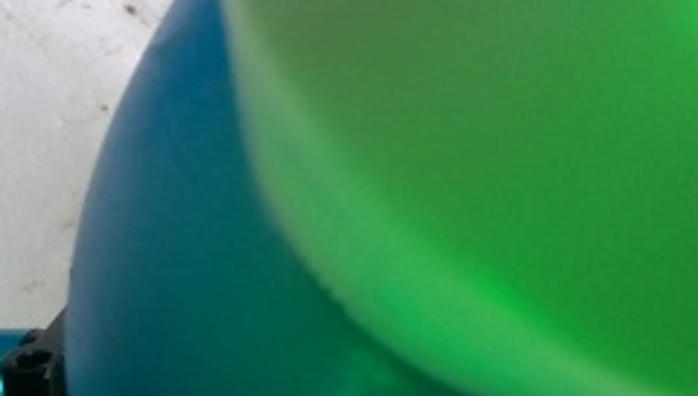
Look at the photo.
Prompt: How far is the spot at x=39, y=321 from me, looking through this camera?
1. 76.9 cm
2. 18.8 cm
3. 48.1 cm
4. 30.1 cm
Response: 2. 18.8 cm

Prompt: What's the camera's distance to the spot at x=94, y=144?
1. 20.8 cm
2. 33.5 cm
Response: 1. 20.8 cm

Prompt: What is the direct line distance between the spot at x=4, y=304 and the spot at x=56, y=234?
1. 2.7 cm
2. 5.5 cm
3. 1.3 cm
Response: 1. 2.7 cm

Prompt: What's the z-distance of the spot at x=56, y=234 from the camera?
1. 12.1 cm
2. 32.1 cm
3. 19.7 cm
4. 7.5 cm
Response: 3. 19.7 cm

Prompt: What's the distance from my viewpoint to the spot at x=30, y=149?
1. 57.9 cm
2. 12.2 cm
3. 34.5 cm
4. 20.5 cm
Response: 4. 20.5 cm

Prompt: Can you tell how far the spot at x=10, y=266 is from the camera?
1. 41.8 cm
2. 19.2 cm
Response: 2. 19.2 cm

Prompt: What's the distance to the spot at x=65, y=103 from the camera position?
1. 41.2 cm
2. 5.6 cm
3. 10.9 cm
4. 21.2 cm
Response: 4. 21.2 cm

